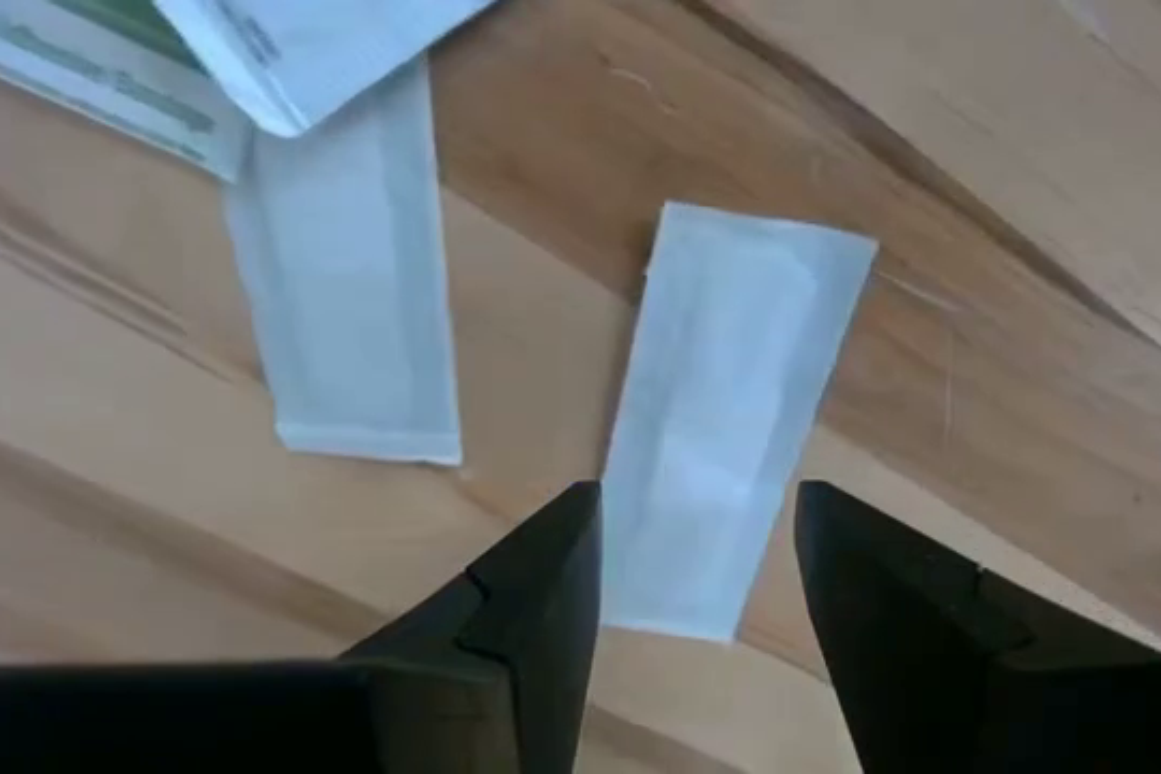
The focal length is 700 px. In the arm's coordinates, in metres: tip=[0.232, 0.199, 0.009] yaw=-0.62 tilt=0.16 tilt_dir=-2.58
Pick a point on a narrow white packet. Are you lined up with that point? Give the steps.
Narrow white packet: pixel (721, 420)
Going straight down, the gripper lands at: (706, 402)
Offset right in the image ~ 0.003 m
Offset up in the image ~ -0.005 m
Image right, in the arm's axes = (cos(yaw), sin(yaw)) = (cos(-0.62), sin(-0.62)) = (0.814, -0.581)
Image up, in the arm's axes = (-sin(yaw), cos(yaw)) = (0.581, 0.814)
Move = offset right * image right + offset up * image up = 0.003 * (0.814, -0.581) + (-0.005) * (0.581, 0.814) = (0.000, -0.006) m
Goal = tip + move = (0.232, 0.199) + (0.000, -0.006) = (0.232, 0.193) m
Length of the move = sqrt(0.000**2 + (-0.006)**2) = 0.006 m
Lined up (within 0.02 m)? 0.006 < 0.02, so yes
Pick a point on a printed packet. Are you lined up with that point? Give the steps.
Printed packet: pixel (295, 52)
Going straight down, the gripper lands at: (706, 402)
Offset right in the image ~ -0.062 m
Offset up in the image ~ 0.063 m
Image right, in the arm's axes = (cos(yaw), sin(yaw)) = (cos(-0.62), sin(-0.62)) = (0.814, -0.581)
Image up, in the arm's axes = (-sin(yaw), cos(yaw)) = (0.581, 0.814)
Move = offset right * image right + offset up * image up = -0.062 * (0.814, -0.581) + 0.063 * (0.581, 0.814) = (-0.014, 0.087) m
Goal = tip + move = (0.232, 0.199) + (-0.014, 0.087) = (0.218, 0.286) m
Length of the move = sqrt((-0.014)**2 + 0.087**2) = 0.088 m
Lined up (within 0.02 m)? 0.088 >= 0.02, so no
